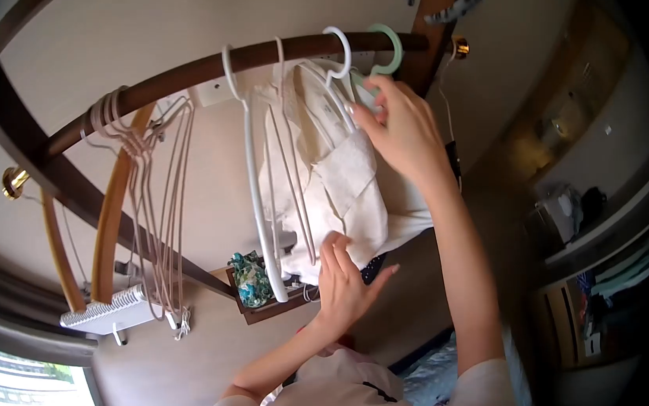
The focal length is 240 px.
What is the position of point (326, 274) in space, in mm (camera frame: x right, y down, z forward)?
(4, 103, 342)

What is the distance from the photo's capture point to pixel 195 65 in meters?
0.184

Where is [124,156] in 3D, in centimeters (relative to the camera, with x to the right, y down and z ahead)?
(-25.3, -6.0, 22.8)

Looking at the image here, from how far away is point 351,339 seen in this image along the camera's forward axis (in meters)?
1.300

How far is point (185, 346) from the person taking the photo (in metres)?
1.124

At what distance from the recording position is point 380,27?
0.850 ft

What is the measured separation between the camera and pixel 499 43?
1639mm

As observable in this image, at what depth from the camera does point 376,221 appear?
33.0cm

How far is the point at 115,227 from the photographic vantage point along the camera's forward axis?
197mm

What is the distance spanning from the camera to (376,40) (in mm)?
256

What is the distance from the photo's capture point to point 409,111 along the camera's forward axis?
211 millimetres
